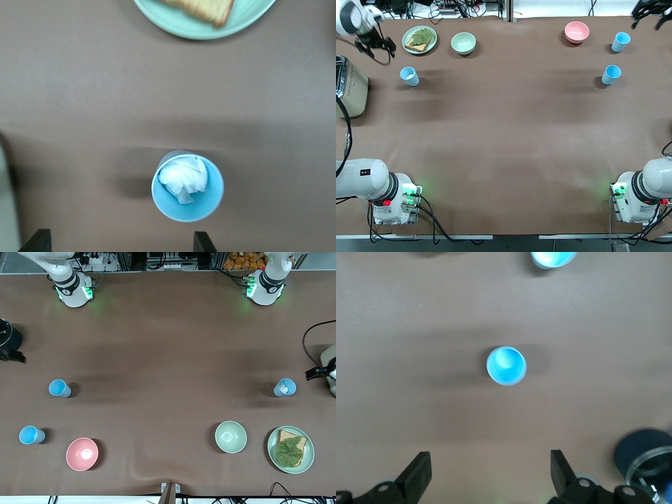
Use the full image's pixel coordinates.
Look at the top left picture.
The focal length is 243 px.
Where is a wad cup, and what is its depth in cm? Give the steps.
Pixel: (188, 188)
Edges: (176, 220), (198, 155)
Apparent size = √((198 − 176)² + (220 − 155)²) = 69 px
Real size ≈ 8.3 cm
Depth = focal length × real size ÷ apparent size = 243 × 8.3 ÷ 69 = 29.2 cm
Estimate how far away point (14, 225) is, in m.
0.344
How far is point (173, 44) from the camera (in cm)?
30.8
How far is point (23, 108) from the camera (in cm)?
33.3
